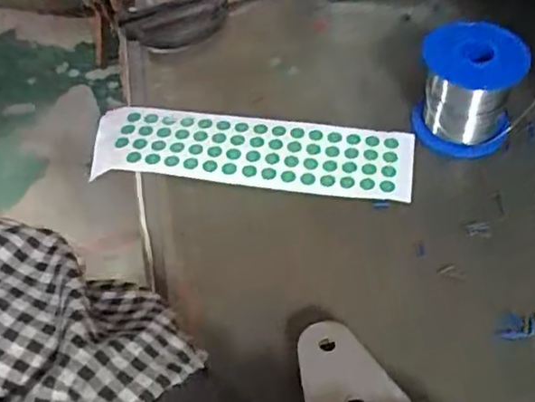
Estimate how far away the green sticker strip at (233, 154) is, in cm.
42.9
